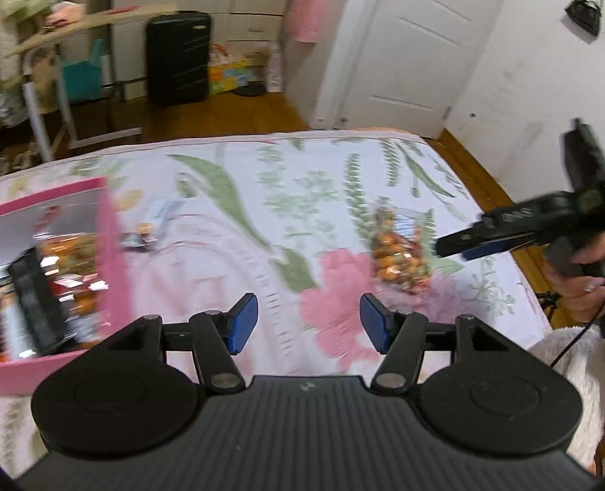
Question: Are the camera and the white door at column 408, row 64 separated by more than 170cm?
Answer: No.

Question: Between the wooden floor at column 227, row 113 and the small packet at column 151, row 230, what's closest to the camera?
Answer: The small packet.

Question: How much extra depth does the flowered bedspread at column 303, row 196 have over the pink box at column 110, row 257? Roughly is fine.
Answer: About 23cm.

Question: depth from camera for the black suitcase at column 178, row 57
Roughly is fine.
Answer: About 114cm.

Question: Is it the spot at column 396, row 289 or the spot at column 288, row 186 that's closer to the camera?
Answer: The spot at column 396, row 289.

